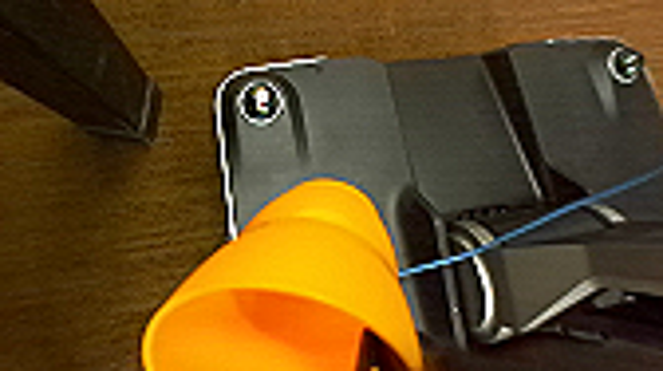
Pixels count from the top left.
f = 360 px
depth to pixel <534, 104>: 50.5 centimeters
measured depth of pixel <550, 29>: 84.3 centimeters
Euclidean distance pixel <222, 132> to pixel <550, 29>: 82.5 centimeters
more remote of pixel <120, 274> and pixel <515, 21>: Pixel <515, 21>
